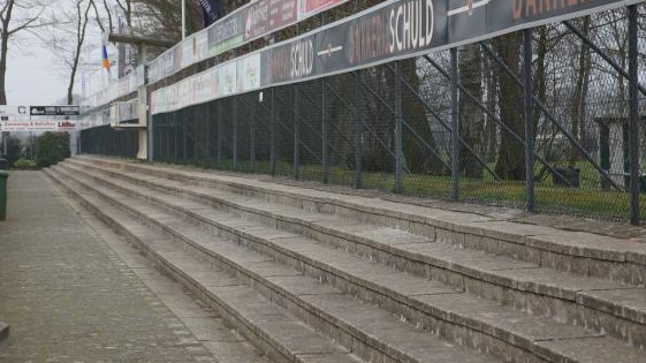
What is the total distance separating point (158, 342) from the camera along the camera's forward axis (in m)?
8.05

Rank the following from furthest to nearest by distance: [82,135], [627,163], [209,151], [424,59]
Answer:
[82,135]
[209,151]
[424,59]
[627,163]

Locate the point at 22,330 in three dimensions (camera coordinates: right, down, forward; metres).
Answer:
(-2.66, 1.31, 8.53)

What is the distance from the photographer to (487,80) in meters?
9.82

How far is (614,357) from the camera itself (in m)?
4.62

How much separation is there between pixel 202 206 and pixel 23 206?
1165 cm

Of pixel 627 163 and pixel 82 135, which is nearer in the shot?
pixel 627 163

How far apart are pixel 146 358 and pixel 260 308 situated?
1.32 meters

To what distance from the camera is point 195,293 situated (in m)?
10.3

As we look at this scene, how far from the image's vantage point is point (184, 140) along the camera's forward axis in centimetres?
2646

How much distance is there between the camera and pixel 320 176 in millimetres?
14969

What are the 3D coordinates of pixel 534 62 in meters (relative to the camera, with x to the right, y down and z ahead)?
(1.99, -1.11, 9.03)

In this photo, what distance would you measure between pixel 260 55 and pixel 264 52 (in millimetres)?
264

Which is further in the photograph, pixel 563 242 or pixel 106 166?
pixel 106 166

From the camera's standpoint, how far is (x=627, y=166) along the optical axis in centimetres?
780

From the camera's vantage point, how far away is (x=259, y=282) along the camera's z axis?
911 centimetres

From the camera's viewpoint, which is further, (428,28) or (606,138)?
(428,28)

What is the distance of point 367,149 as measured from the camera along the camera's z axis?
1301 cm

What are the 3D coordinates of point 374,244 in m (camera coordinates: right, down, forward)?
(0.45, 0.55, 8.34)

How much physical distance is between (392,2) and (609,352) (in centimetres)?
731

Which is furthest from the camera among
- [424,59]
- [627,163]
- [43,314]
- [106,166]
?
[106,166]

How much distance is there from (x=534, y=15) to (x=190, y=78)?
17.0m

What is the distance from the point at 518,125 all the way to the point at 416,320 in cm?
340
